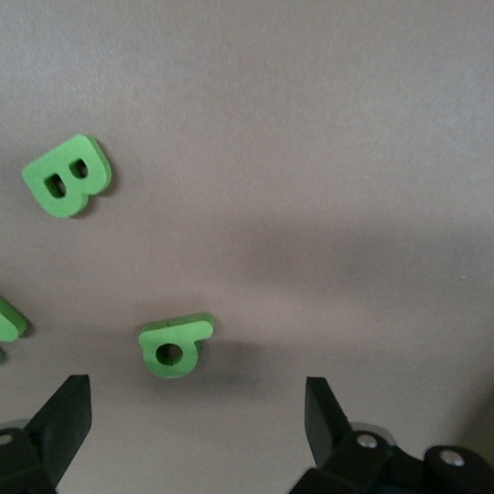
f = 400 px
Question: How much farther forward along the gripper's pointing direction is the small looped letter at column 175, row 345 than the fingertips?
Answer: 0.015 meters

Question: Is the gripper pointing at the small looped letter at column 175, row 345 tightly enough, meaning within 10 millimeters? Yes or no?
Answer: no

